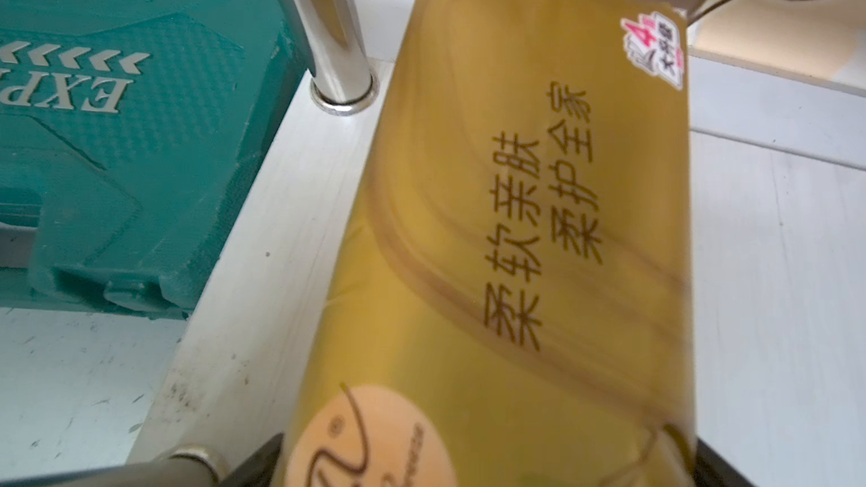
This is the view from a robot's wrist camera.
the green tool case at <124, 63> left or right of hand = left
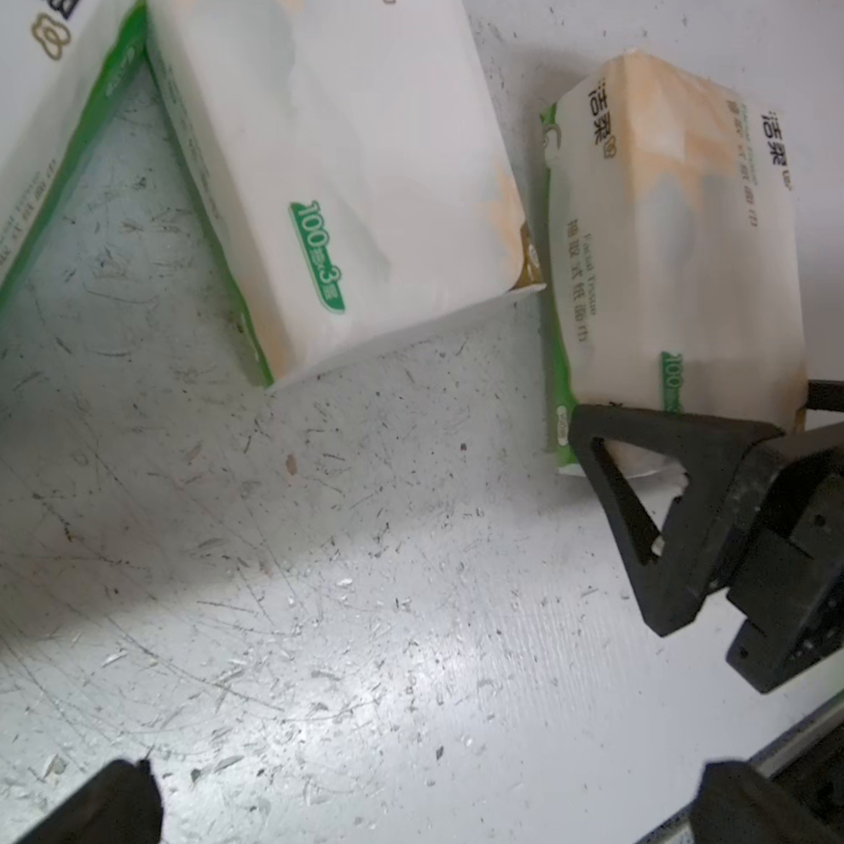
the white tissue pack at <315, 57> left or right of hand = left
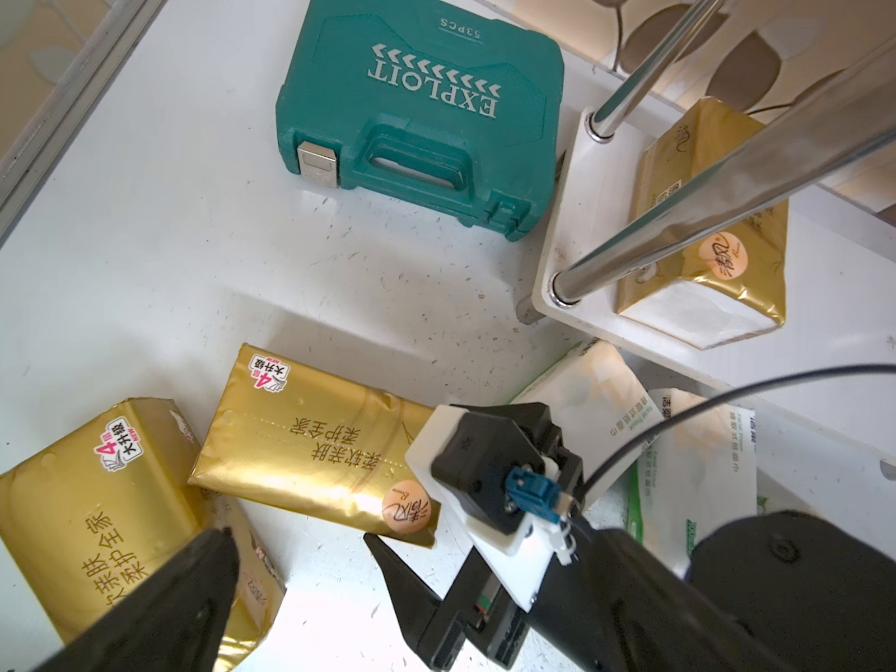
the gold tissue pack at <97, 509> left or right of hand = left
